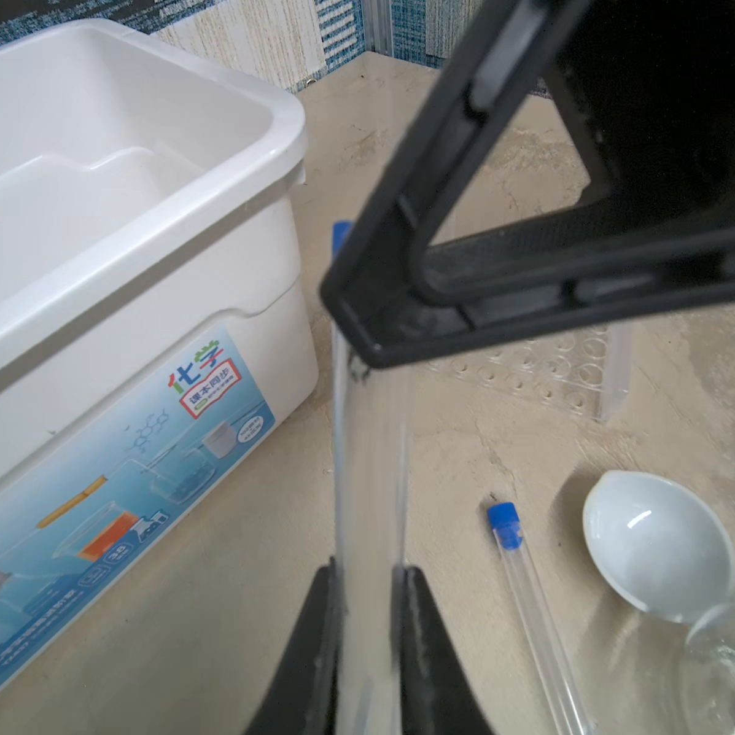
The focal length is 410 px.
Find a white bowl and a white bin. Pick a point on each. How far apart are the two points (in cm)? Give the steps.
White bowl: pixel (656, 535), depth ≈ 21.2 cm
White bin: pixel (58, 313), depth ≈ 11.7 cm
Offset in the image plane ≈ 25.5 cm
Depth offset = 21.2 - 11.7 = 9.5 cm
Distance = √(offset in the image plane² + depth offset²) = √(25.5² + 9.5²) = 27.2 cm
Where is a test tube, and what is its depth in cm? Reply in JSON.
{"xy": [549, 656], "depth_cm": 19.6}
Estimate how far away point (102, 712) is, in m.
0.203
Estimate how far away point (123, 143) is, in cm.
29.1
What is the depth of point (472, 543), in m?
0.228
